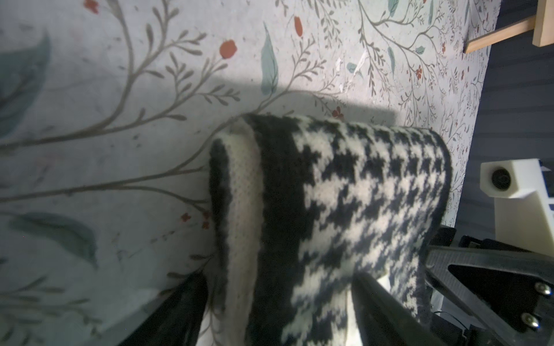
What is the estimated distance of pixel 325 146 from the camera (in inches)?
3.10

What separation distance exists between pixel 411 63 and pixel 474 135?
492mm

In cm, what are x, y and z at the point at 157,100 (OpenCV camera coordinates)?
(-4.7, -2.6, 7.6)

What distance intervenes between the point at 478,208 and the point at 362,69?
0.599 meters

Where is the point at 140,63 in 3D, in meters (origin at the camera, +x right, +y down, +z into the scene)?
(-0.050, -0.037, 0.071)

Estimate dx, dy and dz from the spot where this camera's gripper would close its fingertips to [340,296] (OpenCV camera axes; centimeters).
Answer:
(3.2, 0.8, 0.1)

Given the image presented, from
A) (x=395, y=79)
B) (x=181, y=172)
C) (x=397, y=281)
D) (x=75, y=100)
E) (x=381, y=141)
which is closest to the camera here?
(x=75, y=100)

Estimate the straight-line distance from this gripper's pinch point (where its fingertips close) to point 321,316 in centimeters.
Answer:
2.5

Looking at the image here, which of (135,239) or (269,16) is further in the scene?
(269,16)

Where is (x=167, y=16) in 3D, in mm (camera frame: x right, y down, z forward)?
(-42, -55, 74)

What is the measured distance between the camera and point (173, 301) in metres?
0.074

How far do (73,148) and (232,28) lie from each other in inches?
3.00

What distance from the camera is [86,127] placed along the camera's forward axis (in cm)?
6.5

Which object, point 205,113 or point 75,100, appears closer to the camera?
point 75,100

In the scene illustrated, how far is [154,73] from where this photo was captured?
0.243ft

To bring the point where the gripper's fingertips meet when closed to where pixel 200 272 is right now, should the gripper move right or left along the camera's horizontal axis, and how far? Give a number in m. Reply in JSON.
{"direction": "left", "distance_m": 0.038}

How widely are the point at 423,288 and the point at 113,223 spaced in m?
0.218

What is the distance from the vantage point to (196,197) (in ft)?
0.296

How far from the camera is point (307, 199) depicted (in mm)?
71

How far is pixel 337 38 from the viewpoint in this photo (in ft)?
0.437

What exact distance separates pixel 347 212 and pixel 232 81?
78 mm

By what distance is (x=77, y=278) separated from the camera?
6.9cm

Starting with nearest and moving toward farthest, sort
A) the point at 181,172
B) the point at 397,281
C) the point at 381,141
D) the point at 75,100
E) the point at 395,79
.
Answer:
the point at 75,100, the point at 181,172, the point at 381,141, the point at 397,281, the point at 395,79

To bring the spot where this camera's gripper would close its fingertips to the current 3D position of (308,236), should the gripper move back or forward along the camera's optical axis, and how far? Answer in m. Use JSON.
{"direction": "back", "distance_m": 0.021}

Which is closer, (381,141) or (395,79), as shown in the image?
(381,141)

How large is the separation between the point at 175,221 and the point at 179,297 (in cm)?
2.8

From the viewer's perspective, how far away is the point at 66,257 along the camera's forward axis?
6.6 cm
